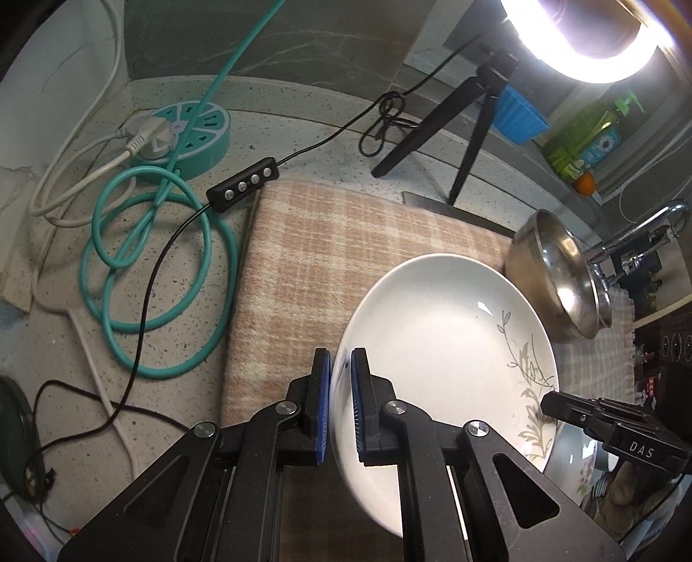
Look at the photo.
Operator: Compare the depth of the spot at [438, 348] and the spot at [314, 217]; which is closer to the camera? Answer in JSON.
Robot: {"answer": "spot at [438, 348]"}
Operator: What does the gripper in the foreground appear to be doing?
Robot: It seems to be gripping the edge of a dish to pick it up or set it down.
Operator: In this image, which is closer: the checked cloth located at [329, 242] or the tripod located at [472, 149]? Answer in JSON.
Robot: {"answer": "checked cloth"}
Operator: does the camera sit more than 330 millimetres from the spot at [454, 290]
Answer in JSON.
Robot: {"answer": false}
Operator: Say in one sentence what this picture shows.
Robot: A black gripper is at the rim of a white plate with a leafy design, over a checked cloth on a kitchen counter.
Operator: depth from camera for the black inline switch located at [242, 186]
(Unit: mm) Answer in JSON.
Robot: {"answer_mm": 197}
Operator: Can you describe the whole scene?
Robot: This is a cluttered kitchen counter seen from a gripper's camera, with a white plate over a brown checked cloth and another black gripper reaching in from the right. A teal power strip and its coiled cord lie on the left, along with other cables. At the back, a bright ring light stands on a black tripod, with a metal bowl, a faucet and a green bottle to the right.
